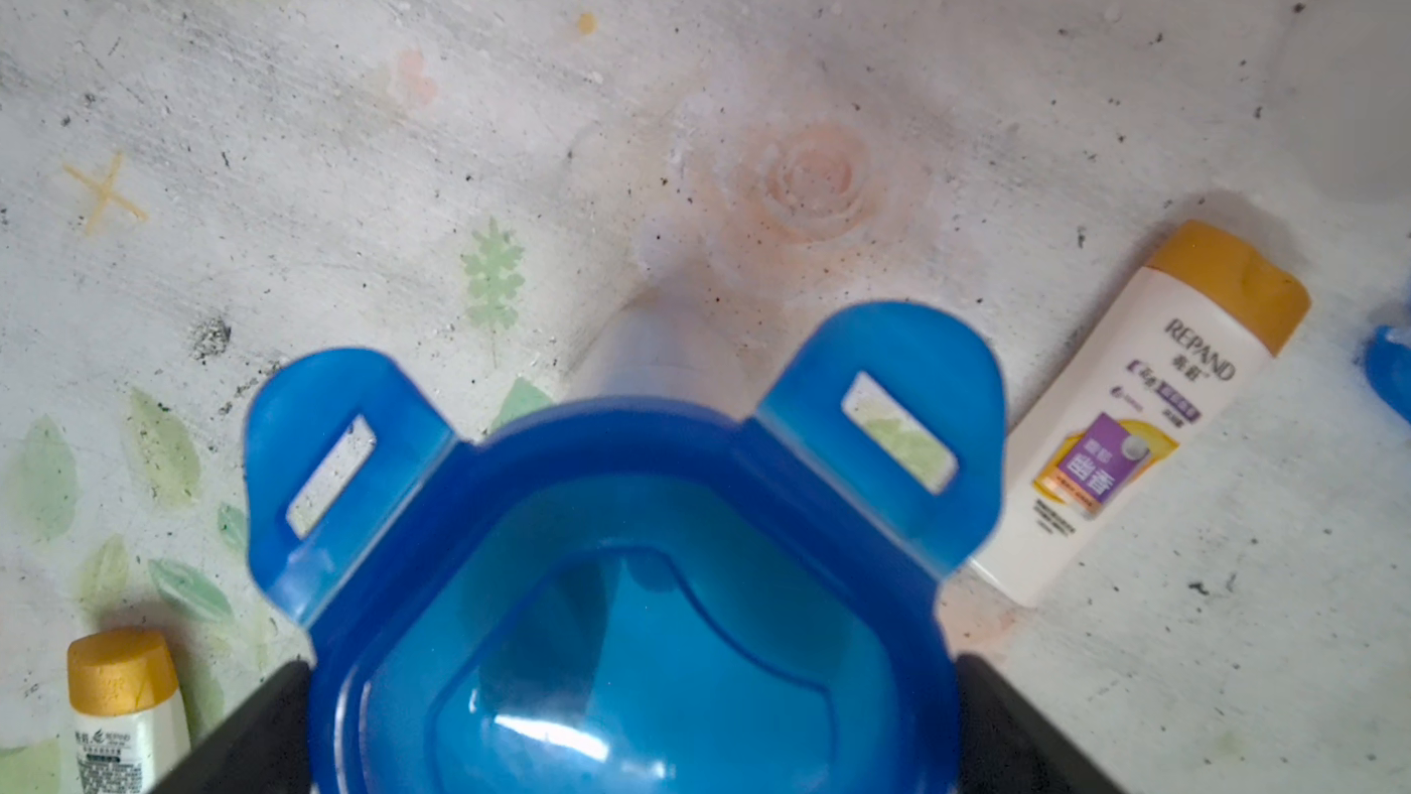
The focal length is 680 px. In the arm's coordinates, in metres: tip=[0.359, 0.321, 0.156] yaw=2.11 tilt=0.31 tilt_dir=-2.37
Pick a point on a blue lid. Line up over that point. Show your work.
Blue lid: pixel (621, 610)
Spot straight below the gripper: (631, 686)
Error right in the picture ≈ -0.001 m
Error up in the picture ≈ 0.016 m
Picture right, in the arm's axes = (cos(yaw), sin(yaw)) = (cos(2.11), sin(2.11)) = (-0.513, 0.858)
Picture up, in the arm's axes = (-sin(yaw), cos(yaw)) = (-0.858, -0.513)
Move = error right × picture right + error up × picture up = -0.001 × (-0.513, 0.858) + 0.016 × (-0.858, -0.513) = (-0.013, -0.009) m
Target = tip + move = (0.359, 0.321) + (-0.013, -0.009) = (0.346, 0.312) m
Length of the move = √((-0.013)² + (-0.009)²) = 0.016 m
Lined up before the move (within 0.02 m)? 0.016 < 0.02, so yes
